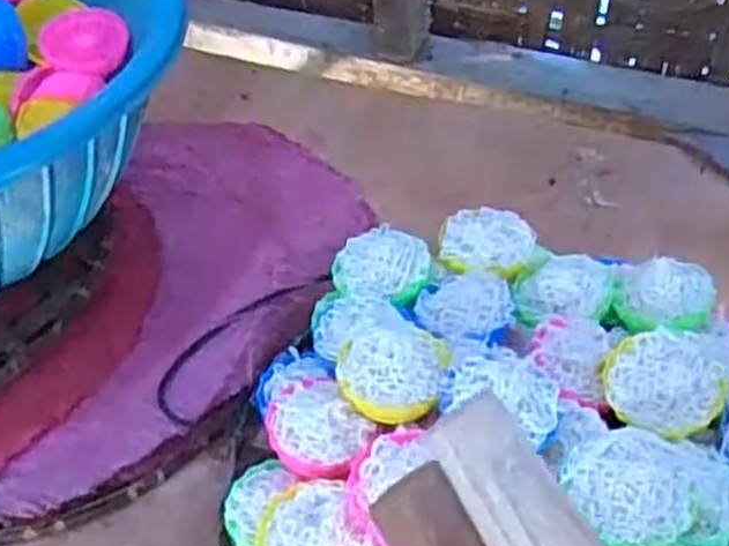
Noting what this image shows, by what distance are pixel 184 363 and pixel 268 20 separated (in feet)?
1.98

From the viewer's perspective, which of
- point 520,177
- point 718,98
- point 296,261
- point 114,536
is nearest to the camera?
point 114,536

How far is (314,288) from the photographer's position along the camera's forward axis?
59.2cm

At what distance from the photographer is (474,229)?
57.2 centimetres

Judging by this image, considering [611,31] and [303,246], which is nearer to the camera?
[303,246]

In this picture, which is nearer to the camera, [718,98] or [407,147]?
[407,147]

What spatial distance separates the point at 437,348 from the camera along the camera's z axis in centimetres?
48.3

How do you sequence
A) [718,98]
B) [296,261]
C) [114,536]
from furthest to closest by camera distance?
1. [718,98]
2. [296,261]
3. [114,536]

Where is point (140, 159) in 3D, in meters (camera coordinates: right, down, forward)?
(-0.177, -0.089, 0.703)

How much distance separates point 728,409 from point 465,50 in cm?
52.5

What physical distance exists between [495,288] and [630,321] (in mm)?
84

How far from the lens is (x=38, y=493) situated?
0.49 metres

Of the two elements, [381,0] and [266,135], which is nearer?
[266,135]

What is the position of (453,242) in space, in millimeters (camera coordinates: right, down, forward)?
(57, -19, 572)

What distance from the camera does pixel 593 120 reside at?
83.4 centimetres

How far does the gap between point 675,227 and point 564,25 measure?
322mm

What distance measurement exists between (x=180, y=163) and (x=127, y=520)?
0.31m

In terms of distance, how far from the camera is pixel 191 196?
682 mm

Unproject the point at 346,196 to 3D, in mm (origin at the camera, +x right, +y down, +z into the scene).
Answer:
(-14, -58, 678)

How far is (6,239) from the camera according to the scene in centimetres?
48.7

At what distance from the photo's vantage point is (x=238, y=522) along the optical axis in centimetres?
45.4

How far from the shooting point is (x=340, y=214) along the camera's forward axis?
0.66 meters

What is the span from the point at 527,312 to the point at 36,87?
376 mm
